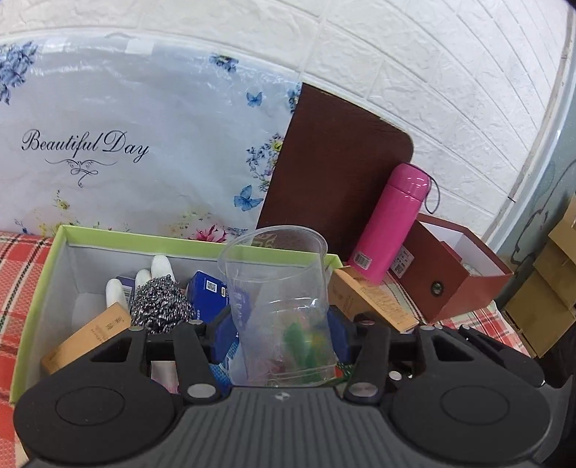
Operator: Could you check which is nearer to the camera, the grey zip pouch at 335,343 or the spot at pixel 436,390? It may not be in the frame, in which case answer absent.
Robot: absent
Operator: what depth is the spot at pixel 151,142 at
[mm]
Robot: 264
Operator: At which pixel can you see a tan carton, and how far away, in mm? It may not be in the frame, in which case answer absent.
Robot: 90,334, 145 mm
